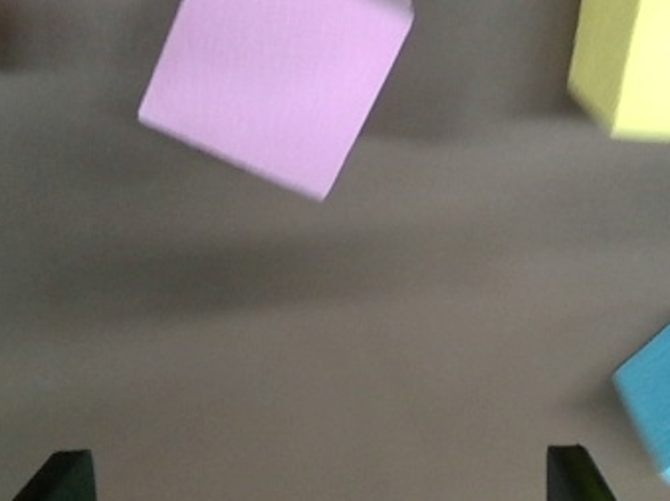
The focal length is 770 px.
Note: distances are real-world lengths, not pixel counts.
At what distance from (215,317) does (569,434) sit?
161 millimetres

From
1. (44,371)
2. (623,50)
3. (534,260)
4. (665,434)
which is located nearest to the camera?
(623,50)

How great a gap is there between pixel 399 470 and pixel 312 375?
2.46 inches

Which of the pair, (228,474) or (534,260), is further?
(228,474)

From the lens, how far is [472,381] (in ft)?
1.074

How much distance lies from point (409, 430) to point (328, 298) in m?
0.074

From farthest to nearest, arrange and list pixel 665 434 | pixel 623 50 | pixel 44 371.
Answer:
1. pixel 44 371
2. pixel 665 434
3. pixel 623 50

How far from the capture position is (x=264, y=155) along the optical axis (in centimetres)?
22.0

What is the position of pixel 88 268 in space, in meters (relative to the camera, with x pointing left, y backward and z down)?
(0.099, -0.315, 0.006)

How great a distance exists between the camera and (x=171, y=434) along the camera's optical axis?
35.0 cm

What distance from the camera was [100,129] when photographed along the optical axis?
0.289 metres

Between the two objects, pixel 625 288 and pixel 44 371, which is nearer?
pixel 625 288

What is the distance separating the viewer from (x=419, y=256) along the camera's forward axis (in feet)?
0.996

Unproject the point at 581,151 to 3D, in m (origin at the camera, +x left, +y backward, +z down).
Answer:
(-0.092, -0.280, -0.037)

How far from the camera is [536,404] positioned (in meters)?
0.331

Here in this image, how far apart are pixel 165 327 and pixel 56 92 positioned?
10.5 cm

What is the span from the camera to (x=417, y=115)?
10.96 inches

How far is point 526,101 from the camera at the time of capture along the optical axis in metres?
0.273

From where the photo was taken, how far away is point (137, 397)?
34.2cm

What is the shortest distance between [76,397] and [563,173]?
226mm

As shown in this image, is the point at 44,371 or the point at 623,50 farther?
the point at 44,371

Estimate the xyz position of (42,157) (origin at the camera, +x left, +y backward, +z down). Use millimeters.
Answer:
(111, -295, -36)

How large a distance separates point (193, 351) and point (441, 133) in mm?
139
